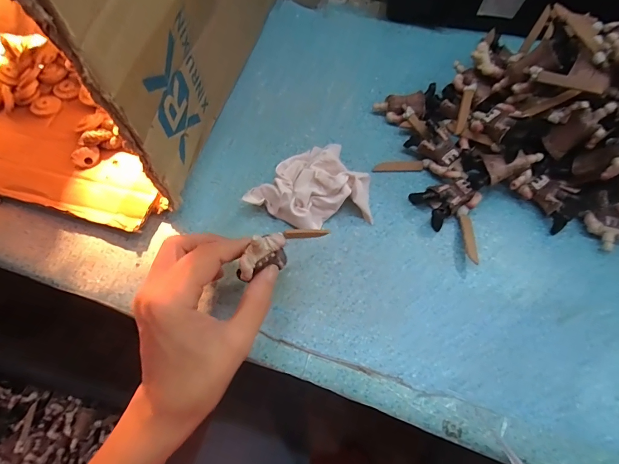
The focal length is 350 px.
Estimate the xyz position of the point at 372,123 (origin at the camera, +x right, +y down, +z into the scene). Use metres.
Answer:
(0.062, -0.106, 0.348)

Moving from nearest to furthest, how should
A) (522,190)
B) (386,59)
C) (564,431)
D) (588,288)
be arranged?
(564,431) < (588,288) < (522,190) < (386,59)

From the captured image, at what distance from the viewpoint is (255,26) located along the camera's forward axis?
1.275ft

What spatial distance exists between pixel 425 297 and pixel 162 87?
24.3cm

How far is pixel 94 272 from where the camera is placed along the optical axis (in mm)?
287

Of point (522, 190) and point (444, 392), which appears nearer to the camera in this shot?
point (444, 392)

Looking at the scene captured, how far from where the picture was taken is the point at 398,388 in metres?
0.24

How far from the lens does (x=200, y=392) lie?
19.5 cm

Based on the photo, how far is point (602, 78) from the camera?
26.9cm

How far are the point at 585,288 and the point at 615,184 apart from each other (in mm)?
87

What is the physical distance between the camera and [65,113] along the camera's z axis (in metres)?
0.35

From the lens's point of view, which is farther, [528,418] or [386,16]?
[386,16]

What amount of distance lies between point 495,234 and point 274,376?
376mm

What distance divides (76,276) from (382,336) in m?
0.24

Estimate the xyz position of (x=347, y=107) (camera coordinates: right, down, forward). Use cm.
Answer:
(3.8, -12.6, 35.8)

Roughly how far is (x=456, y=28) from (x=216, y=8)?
26.9cm

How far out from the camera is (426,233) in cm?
29.3

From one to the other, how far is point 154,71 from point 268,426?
0.45 meters

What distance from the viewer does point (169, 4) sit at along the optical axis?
0.758ft

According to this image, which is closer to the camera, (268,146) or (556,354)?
(556,354)

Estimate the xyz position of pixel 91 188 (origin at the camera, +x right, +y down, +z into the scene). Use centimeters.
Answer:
(-19.1, -3.8, 31.0)

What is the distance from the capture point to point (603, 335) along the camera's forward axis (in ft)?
0.81

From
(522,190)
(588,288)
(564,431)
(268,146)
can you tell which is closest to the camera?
(564,431)
